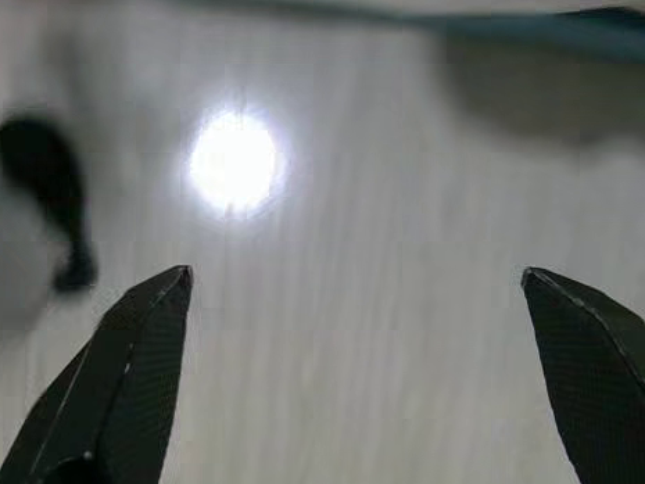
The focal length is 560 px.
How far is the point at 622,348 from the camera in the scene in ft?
0.270

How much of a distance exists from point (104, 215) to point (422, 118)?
36.3 cm

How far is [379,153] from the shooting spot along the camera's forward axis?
63.3 centimetres

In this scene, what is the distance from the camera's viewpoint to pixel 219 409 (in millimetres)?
668

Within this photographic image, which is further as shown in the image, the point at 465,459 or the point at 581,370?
the point at 465,459

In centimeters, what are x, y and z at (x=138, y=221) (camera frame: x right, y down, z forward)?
(-19.1, -2.2, 57.8)

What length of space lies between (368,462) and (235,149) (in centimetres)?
44.5

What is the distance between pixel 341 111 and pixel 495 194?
22.0 centimetres

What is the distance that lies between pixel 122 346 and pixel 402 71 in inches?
23.28

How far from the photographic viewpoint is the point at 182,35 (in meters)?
0.552

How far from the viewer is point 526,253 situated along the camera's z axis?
2.333 ft

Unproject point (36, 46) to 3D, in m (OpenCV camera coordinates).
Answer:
(-0.273, -0.187, 0.519)

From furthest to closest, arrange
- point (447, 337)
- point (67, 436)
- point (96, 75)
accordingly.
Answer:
point (447, 337), point (96, 75), point (67, 436)

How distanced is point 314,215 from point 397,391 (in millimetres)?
273

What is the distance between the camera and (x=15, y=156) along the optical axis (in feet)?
1.726

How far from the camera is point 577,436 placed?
0.094 metres

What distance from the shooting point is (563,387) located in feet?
0.325

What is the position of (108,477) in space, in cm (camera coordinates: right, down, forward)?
(-2.7, 2.9, 7.1)

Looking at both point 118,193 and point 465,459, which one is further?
point 465,459

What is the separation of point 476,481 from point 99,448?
84.1cm

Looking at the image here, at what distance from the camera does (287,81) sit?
589 millimetres

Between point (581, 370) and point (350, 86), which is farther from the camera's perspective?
point (350, 86)

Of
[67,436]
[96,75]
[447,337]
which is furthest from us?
[447,337]
